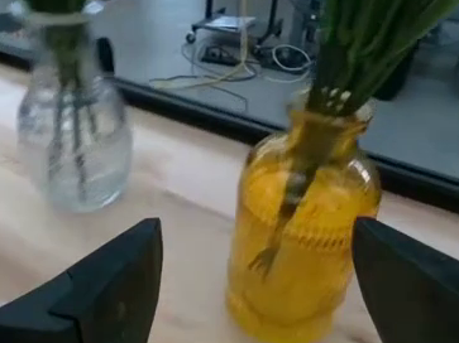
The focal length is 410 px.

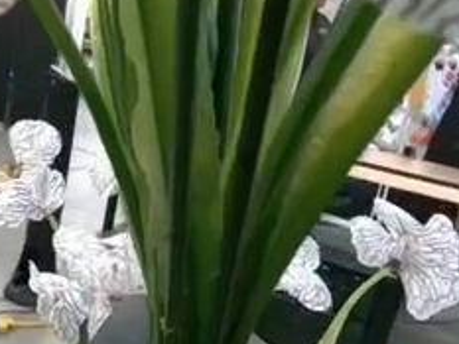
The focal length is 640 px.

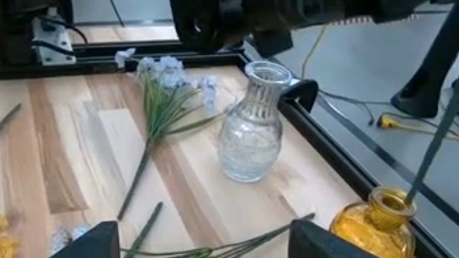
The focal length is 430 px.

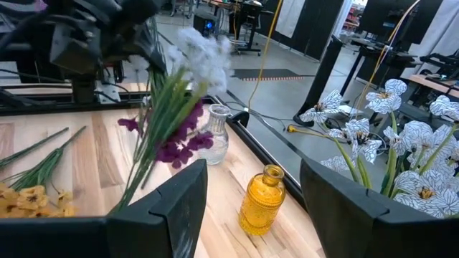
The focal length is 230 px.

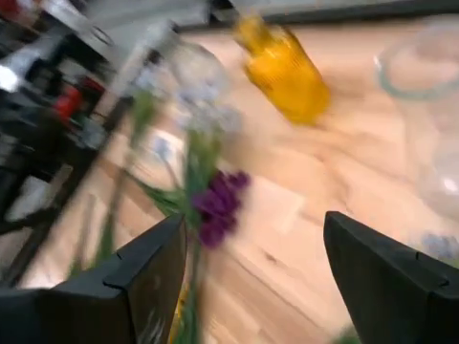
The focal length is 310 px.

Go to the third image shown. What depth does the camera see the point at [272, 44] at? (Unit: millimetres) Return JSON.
{"result_mm": 406}
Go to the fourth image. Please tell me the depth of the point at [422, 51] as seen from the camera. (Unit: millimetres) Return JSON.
{"result_mm": 3428}
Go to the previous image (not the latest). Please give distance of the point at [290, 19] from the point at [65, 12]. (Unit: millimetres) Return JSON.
{"result_mm": 5920}
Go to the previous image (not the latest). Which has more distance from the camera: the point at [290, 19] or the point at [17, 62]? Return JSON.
{"result": "point at [290, 19]"}
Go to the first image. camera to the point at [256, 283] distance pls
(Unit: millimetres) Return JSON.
{"result_mm": 194}
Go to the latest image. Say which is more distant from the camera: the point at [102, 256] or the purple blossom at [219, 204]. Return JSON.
{"result": "point at [102, 256]"}
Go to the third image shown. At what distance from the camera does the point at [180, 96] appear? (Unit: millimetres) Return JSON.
{"result_mm": 624}
